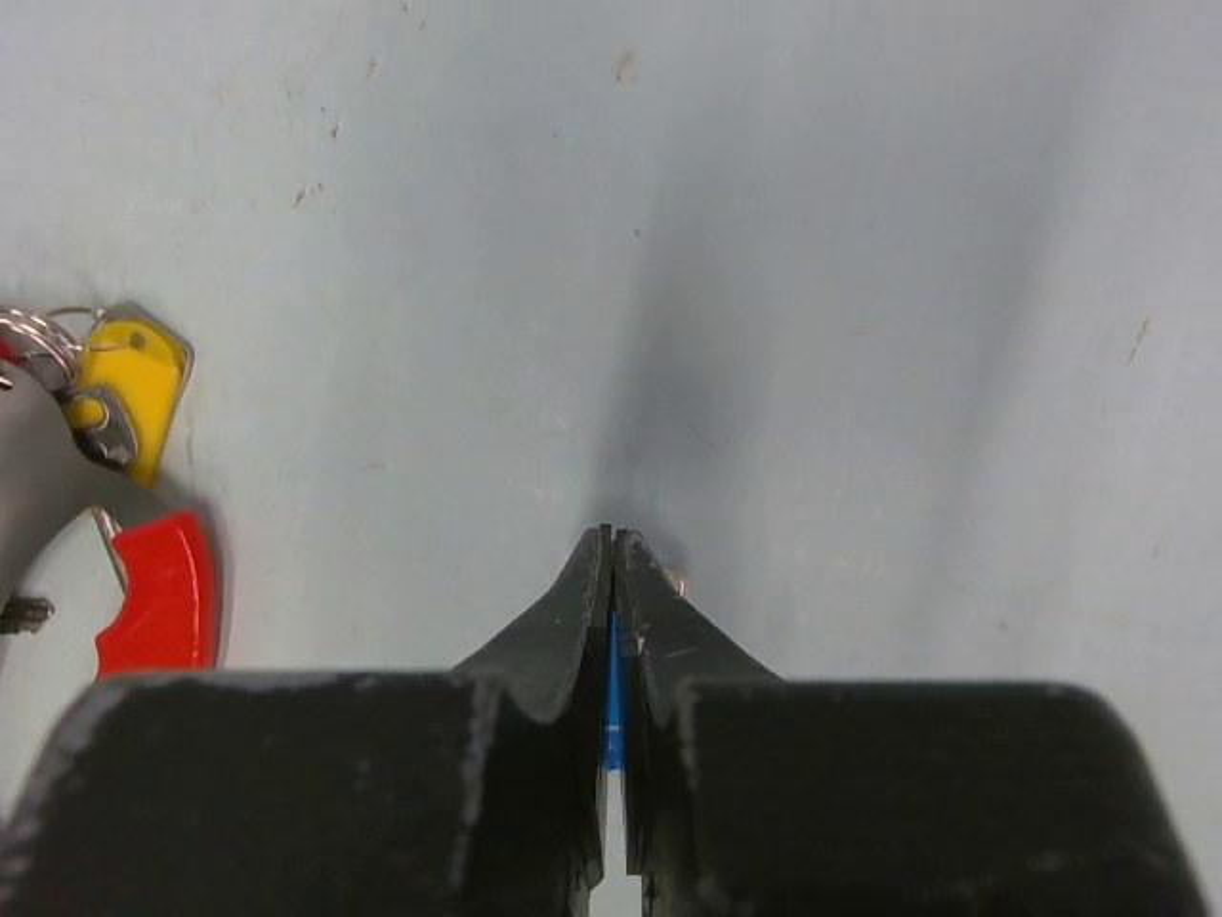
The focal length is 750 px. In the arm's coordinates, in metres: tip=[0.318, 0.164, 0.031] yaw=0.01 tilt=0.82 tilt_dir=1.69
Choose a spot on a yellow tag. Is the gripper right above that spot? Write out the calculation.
Yellow tag: at (134, 358)
Spot straight below the gripper: (624, 532)
Gap right in the picture ≈ -0.112 m
Gap up in the picture ≈ 0.041 m
Picture right, in the arm's axes = (cos(yaw), sin(yaw)) = (cos(0.01), sin(0.01)) = (1.000, 0.010)
Picture up, in the arm's axes = (-sin(yaw), cos(yaw)) = (-0.010, 1.000)
Move = gap right × picture right + gap up × picture up = -0.112 × (1.000, 0.010) + 0.041 × (-0.010, 1.000) = (-0.112, 0.040) m
Goal = tip + move = (0.318, 0.164) + (-0.112, 0.040) = (0.206, 0.204) m
Distance to move = √((-0.112)² + 0.040²) = 0.119 m
Lined up (within 0.02 m)? 0.119 ≥ 0.02, so no
